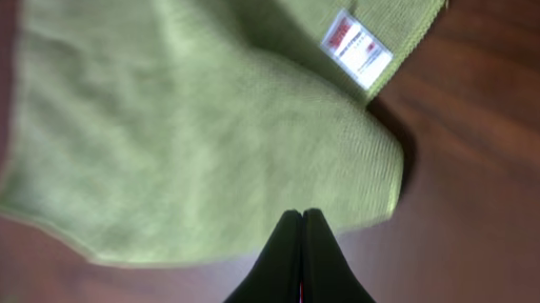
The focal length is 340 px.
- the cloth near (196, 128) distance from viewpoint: 22.0 cm
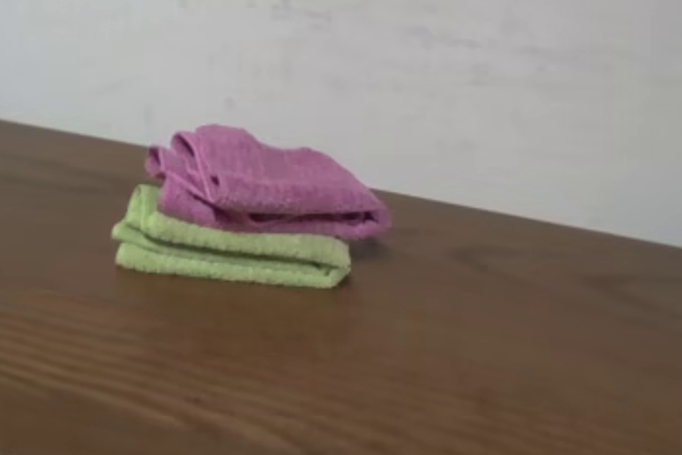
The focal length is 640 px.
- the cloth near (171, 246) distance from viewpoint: 43.6 cm
